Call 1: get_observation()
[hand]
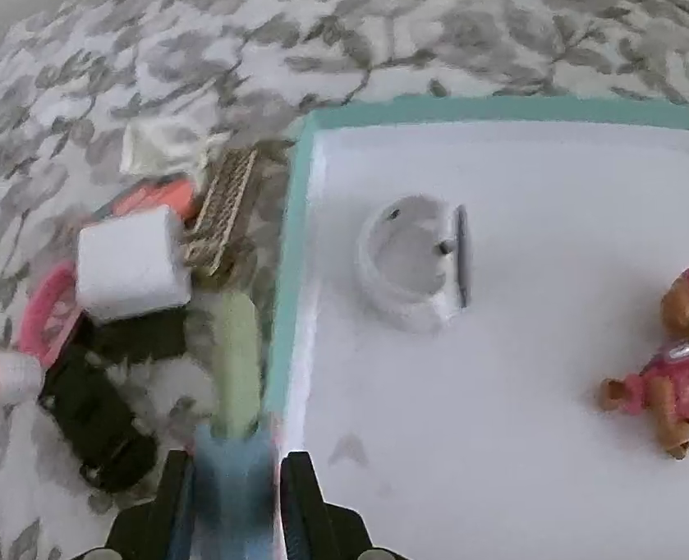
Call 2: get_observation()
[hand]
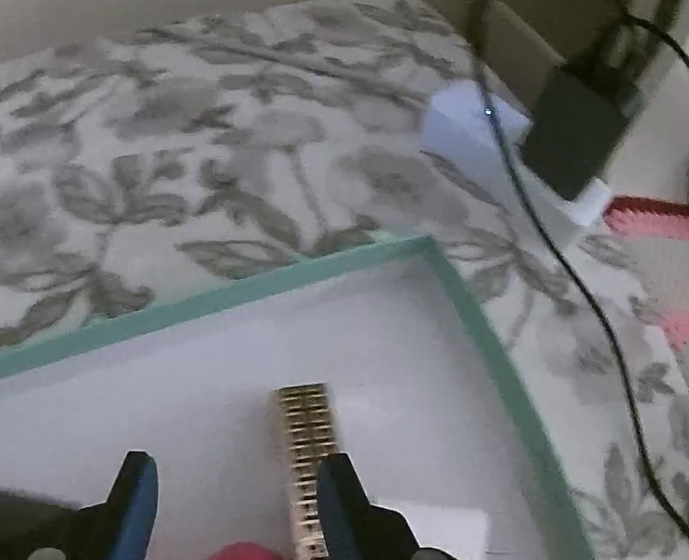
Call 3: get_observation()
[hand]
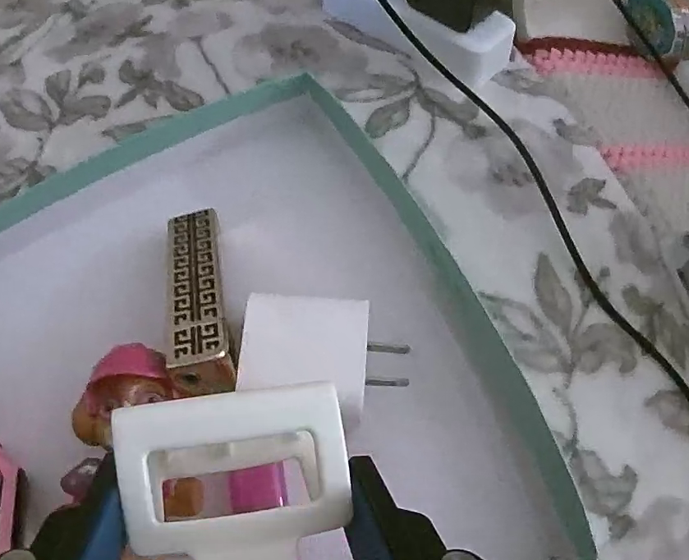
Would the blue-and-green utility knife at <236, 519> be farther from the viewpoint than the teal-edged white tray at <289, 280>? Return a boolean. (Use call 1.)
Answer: false
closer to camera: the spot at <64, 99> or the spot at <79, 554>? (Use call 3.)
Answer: spot at <79, 554>
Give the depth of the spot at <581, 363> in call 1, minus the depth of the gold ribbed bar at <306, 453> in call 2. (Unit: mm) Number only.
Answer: 27
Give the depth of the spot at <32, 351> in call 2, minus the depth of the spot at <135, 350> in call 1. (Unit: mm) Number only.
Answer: -41
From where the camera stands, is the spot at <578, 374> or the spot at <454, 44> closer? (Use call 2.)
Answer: spot at <578, 374>
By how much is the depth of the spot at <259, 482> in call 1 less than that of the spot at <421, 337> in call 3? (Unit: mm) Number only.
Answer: 85
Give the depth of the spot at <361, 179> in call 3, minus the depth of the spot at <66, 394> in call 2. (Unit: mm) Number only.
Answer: 38
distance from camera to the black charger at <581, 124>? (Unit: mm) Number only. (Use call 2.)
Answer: 217
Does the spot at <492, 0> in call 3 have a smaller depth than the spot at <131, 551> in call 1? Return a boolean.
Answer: false
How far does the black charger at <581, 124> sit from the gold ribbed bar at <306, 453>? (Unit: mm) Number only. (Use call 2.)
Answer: 193
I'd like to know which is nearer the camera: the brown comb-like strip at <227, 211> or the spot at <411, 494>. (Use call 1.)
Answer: spot at <411, 494>
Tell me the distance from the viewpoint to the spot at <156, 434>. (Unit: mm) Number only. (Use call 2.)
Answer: 183
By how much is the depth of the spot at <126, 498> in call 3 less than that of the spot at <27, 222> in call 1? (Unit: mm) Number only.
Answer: 203
